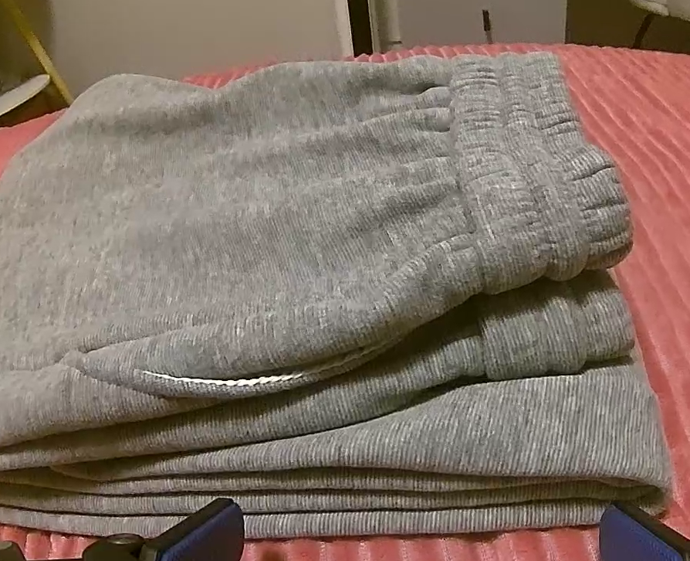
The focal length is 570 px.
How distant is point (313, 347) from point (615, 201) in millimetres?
104

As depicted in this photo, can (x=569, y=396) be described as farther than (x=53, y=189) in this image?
No

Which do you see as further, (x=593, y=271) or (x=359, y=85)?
(x=359, y=85)

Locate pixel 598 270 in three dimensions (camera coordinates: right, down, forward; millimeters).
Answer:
(85, -5, 182)

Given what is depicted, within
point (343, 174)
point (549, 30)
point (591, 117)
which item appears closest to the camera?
point (343, 174)

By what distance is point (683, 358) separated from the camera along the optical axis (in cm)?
21.4

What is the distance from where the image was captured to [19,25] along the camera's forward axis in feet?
5.800

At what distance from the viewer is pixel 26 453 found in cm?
17.9

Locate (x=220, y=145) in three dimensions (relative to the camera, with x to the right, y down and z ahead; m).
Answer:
(-0.067, -0.073, 0.297)

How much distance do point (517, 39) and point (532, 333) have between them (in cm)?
143.8

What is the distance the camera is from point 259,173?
0.888ft

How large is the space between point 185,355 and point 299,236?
0.068m

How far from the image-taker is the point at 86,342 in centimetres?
19.5

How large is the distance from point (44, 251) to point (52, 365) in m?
0.108

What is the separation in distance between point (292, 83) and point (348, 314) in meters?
0.169

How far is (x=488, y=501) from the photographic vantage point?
0.546 ft

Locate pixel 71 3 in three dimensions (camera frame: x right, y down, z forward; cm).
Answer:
(-105.9, -108.0, 182.1)

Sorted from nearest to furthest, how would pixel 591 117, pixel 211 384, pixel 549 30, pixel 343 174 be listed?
1. pixel 211 384
2. pixel 343 174
3. pixel 591 117
4. pixel 549 30

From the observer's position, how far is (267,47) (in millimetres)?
1950

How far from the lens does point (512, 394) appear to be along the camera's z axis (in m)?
0.171

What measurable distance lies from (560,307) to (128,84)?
0.309m

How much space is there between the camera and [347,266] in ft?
0.663

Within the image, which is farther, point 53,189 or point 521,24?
point 521,24
